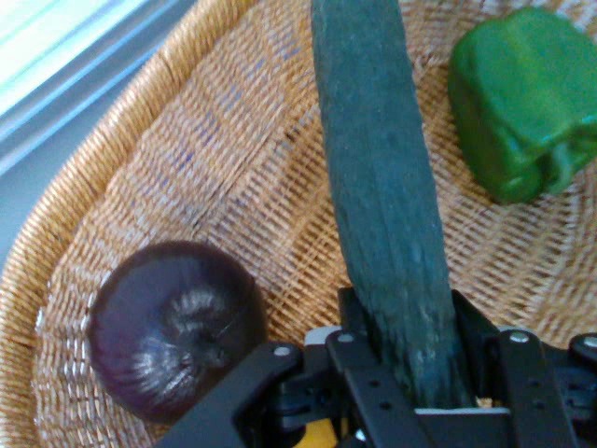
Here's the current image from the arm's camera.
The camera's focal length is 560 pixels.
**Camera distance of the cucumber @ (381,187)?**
163 mm

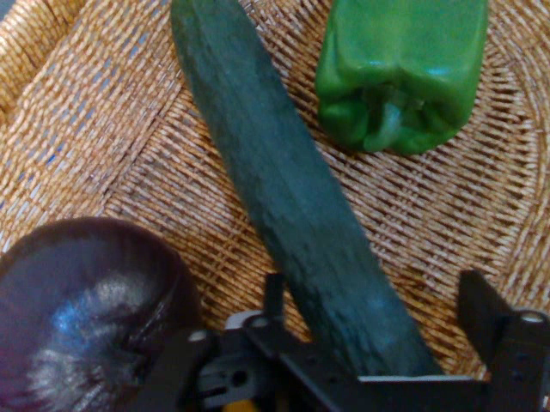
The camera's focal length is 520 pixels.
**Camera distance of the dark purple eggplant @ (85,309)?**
169 mm

